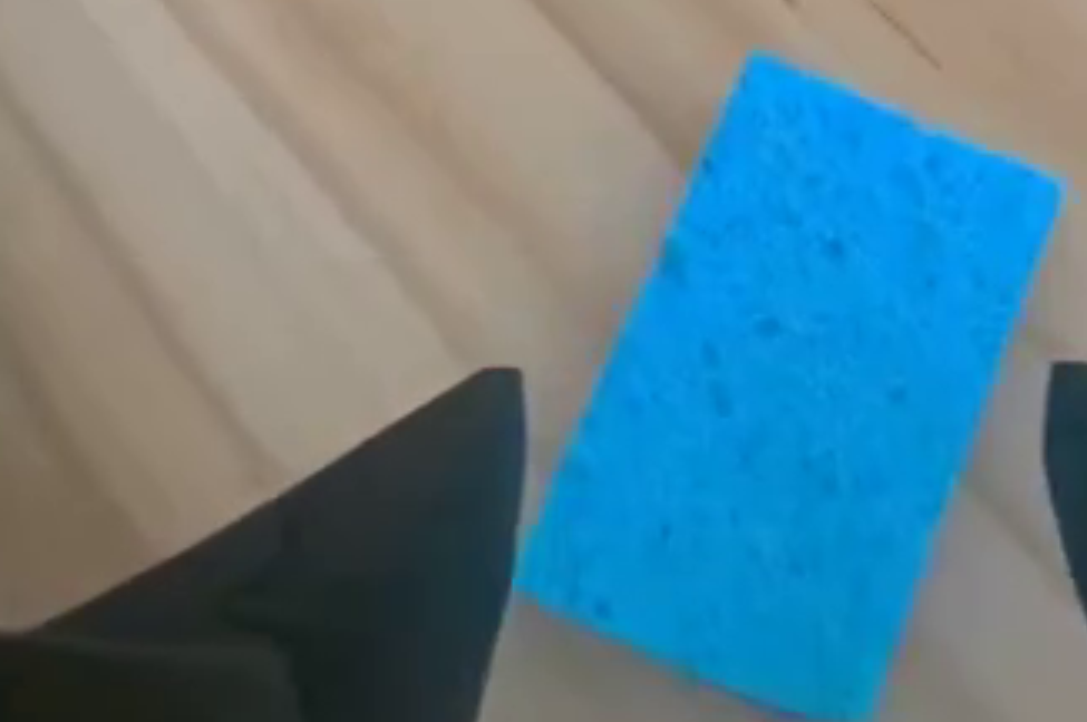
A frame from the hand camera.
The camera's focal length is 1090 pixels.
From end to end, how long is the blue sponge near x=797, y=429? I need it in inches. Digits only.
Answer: 4.0
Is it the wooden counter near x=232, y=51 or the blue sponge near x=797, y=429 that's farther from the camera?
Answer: wooden counter
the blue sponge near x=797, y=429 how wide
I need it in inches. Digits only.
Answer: 2.4
